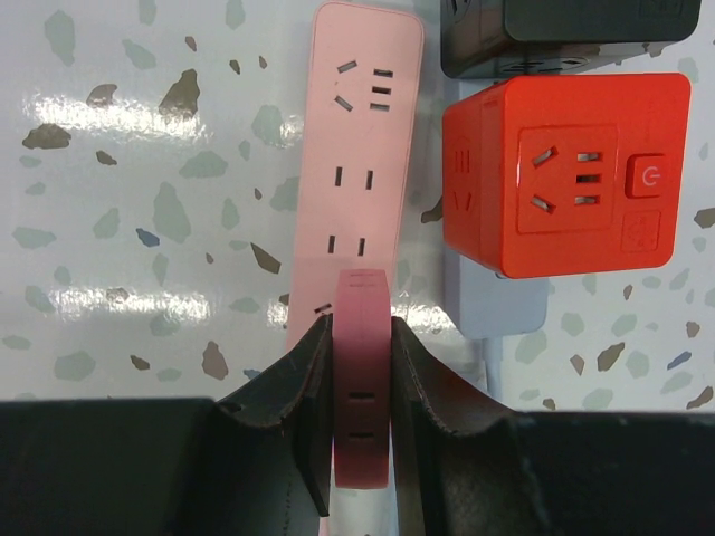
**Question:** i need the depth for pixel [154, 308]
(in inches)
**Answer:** Depth: 8.2 inches.

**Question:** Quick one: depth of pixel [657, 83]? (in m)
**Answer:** It's about 0.126 meters away.

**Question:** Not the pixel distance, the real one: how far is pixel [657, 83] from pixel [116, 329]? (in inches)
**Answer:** Best guess: 9.3 inches.

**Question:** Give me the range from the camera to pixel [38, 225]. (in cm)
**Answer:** About 19.3 centimeters from the camera.

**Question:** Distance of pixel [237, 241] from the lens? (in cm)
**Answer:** Its depth is about 20.7 centimeters.

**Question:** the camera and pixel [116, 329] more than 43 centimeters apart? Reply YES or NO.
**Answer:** NO

